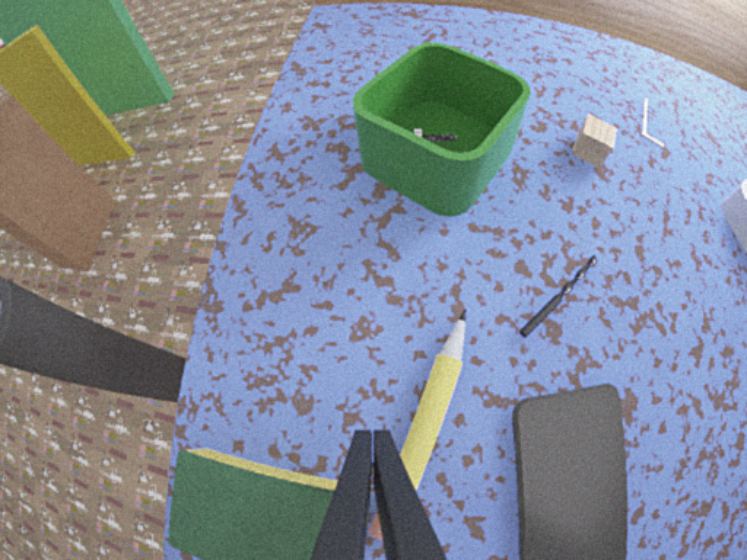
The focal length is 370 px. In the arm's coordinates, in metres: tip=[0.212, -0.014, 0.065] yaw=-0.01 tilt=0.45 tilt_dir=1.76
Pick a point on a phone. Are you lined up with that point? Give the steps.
Phone: pixel (571, 476)
Spot straight below the gripper: (376, 443)
Offset right in the image: about 0.116 m
Offset up in the image: about -0.029 m
Image right, in the arm's axes = (cos(yaw), sin(yaw)) = (cos(-0.01), sin(-0.01)) = (1.000, -0.010)
Image up, in the arm's axes = (-sin(yaw), cos(yaw)) = (0.010, 1.000)
Move = offset right * image right + offset up * image up = 0.116 * (1.000, -0.010) + (-0.029) * (0.010, 1.000) = (0.116, -0.030) m
Goal = tip + move = (0.212, -0.014) + (0.116, -0.030) = (0.328, -0.044) m
Distance to move = sqrt(0.116^2 + (-0.030)^2) = 0.120 m
Lined up (within 0.02 m)? 0.120 >= 0.02, so no
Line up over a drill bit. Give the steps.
Drill bit: pixel (555, 299)
Spot straight below the gripper: (376, 443)
Offset right in the image: about 0.115 m
Offset up in the image: about 0.083 m
Image right, in the arm's axes = (cos(yaw), sin(yaw)) = (cos(-0.01), sin(-0.01)) = (1.000, -0.010)
Image up, in the arm's axes = (-sin(yaw), cos(yaw)) = (0.010, 1.000)
Move = offset right * image right + offset up * image up = 0.115 * (1.000, -0.010) + 0.083 * (0.010, 1.000) = (0.116, 0.082) m
Goal = tip + move = (0.212, -0.014) + (0.116, 0.082) = (0.328, 0.068) m
Distance to move = sqrt(0.116^2 + 0.082^2) = 0.142 m
Lined up before moving (within 0.02 m)? 0.142 >= 0.02, so no
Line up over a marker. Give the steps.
Marker: pixel (431, 410)
Spot straight below the gripper: (376, 443)
Offset right in the image: about 0.031 m
Offset up in the image: about 0.018 m
Image right, in the arm's axes = (cos(yaw), sin(yaw)) = (cos(-0.01), sin(-0.01)) = (1.000, -0.010)
Image up, in the arm's axes = (-sin(yaw), cos(yaw)) = (0.010, 1.000)
Move = offset right * image right + offset up * image up = 0.031 * (1.000, -0.010) + 0.018 * (0.010, 1.000) = (0.031, 0.018) m
Goal = tip + move = (0.212, -0.014) + (0.031, 0.018) = (0.243, 0.004) m
Distance to move = sqrt(0.031^2 + 0.018^2) = 0.036 m
Lined up before moving (within 0.02 m)? 0.036 >= 0.02, so no
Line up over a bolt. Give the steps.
Bolt: pixel (435, 137)
Spot straight below the gripper: (376, 443)
Offset right in the image: about 0.045 m
Offset up in the image: about 0.212 m
Image right, in the arm's axes = (cos(yaw), sin(yaw)) = (cos(-0.01), sin(-0.01)) = (1.000, -0.010)
Image up, in the arm's axes = (-sin(yaw), cos(yaw)) = (0.010, 1.000)
Move = offset right * image right + offset up * image up = 0.045 * (1.000, -0.010) + 0.212 * (0.010, 1.000) = (0.047, 0.212) m
Goal = tip + move = (0.212, -0.014) + (0.047, 0.212) = (0.259, 0.198) m
Distance to move = sqrt(0.047^2 + 0.212^2) = 0.217 m
Lined up before moving (within 0.02 m)? 0.217 >= 0.02, so no
